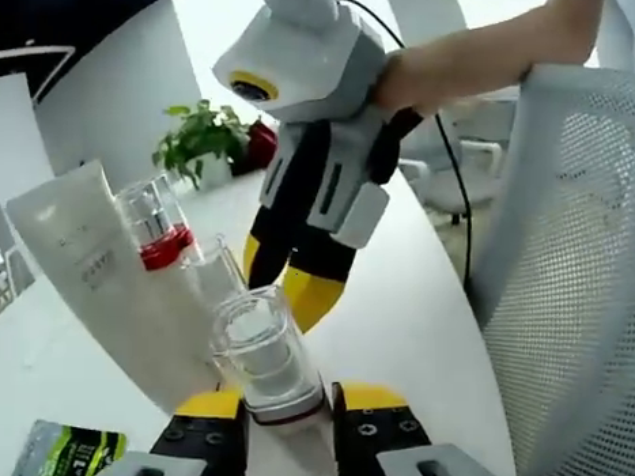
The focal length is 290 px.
> Tell me the distance from the viewpoint to the spot at 516,284. Give it in mm. Number only.
177
> Find the depth of the spot at 172,278. Give it in mm. Number only.
142
> In this image, which is closer: the spot at 259,244 or the spot at 253,150?
spot at 259,244
